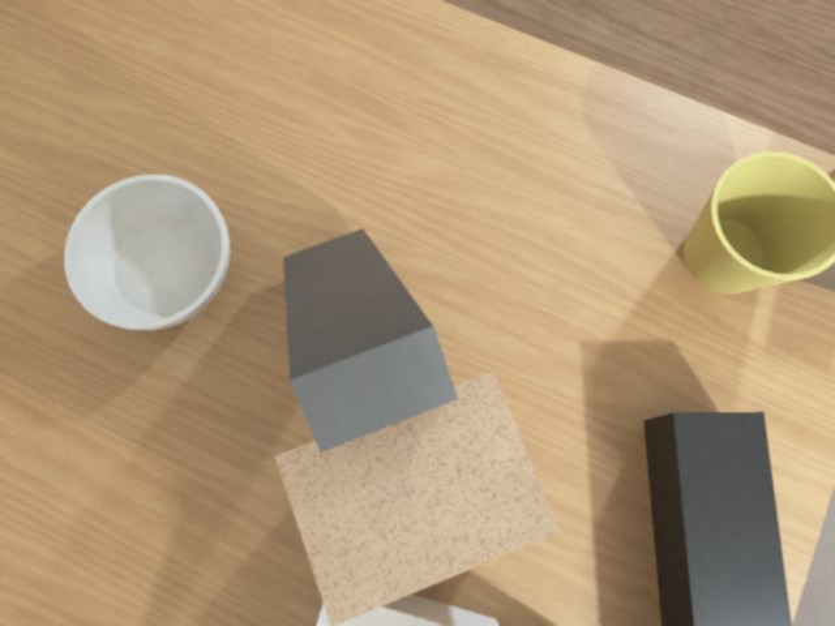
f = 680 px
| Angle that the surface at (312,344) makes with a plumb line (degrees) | 32 deg |
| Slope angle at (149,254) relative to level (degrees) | 0 deg |
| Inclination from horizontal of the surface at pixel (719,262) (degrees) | 81 deg |
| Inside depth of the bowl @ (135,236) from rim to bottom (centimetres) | 3.4 centimetres |
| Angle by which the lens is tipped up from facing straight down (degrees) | 14 deg |
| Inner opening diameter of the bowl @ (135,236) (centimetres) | 10.0 centimetres |
